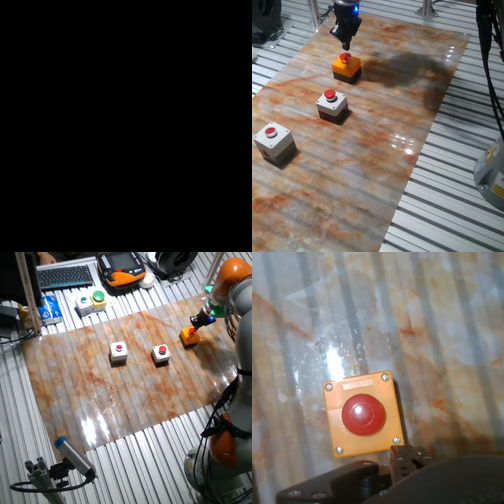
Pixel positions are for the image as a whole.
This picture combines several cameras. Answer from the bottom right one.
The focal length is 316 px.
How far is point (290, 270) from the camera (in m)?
0.402
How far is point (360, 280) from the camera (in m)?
0.394
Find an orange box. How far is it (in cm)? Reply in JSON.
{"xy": [363, 415], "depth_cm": 29.7}
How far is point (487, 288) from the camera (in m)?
0.379
